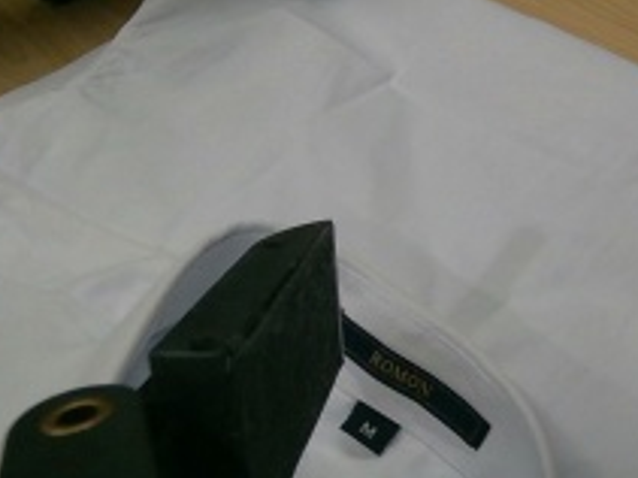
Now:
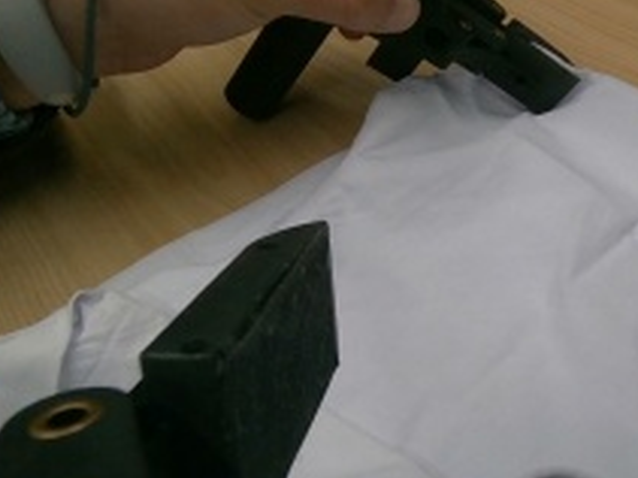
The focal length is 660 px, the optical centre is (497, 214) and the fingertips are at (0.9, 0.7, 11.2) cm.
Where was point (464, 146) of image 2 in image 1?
[245, 17]
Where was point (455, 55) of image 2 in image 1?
out of view
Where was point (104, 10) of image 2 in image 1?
out of view
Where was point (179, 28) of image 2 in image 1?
out of view
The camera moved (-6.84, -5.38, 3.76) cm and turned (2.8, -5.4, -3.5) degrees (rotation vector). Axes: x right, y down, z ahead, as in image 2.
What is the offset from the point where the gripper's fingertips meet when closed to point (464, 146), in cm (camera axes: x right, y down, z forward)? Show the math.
Same point in image 1: (245, 17)
Lens distortion: small
Corrected for the turn = (245, 17) rotated by (-2.8, 5.4, 3.5) degrees = (328, 44)
Shift in x = 328 - 464 = -136 px
Pixels from centre = 328 - 497 = -169 px
Depth = (focal length × move right - pixels from centre × move ahead) / shift = (660 × (-6.84) - (-169) × 3.76) / (-136) = (-4514.4 - (-635.44)) / (-136) = -3878.96 / (-136) = 28.5 cm
Right of the camera = (x - centre x) × depth / focal length = (464 - 497) × 28.5 / 660 = -1.4 cm
Down from the camera = (y - centre y) × depth / focal length = (146 - 214) × 28.5 / 660 = -2.9 cm
Offset = (right, down, depth) - fingertips = (-1.4, -2.9, 28.5) - (0.9, 0.7, 11.2) = (-2.3, -3.6, 17.3) cm
Between the fingers? no
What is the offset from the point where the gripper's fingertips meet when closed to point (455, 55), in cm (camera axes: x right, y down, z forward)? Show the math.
Same point in image 1: out of view, so can't triangulate
Estimated depth ≈ 26.7 cm
Right of the camera = (x - centre x) × depth / focal length = (455 - 497) × 26.7 / 660 = -1.7 cm
Down from the camera = (y - centre y) × depth / focal length = (55 - 214) × 26.7 / 660 = -6.4 cm
Offset = (right, down, depth) - fingertips = (-1.7, -6.4, 26.7) - (0.9, 0.7, 11.2) = (-2.6, -7.1, 15.5) cm
Between the fingers? no
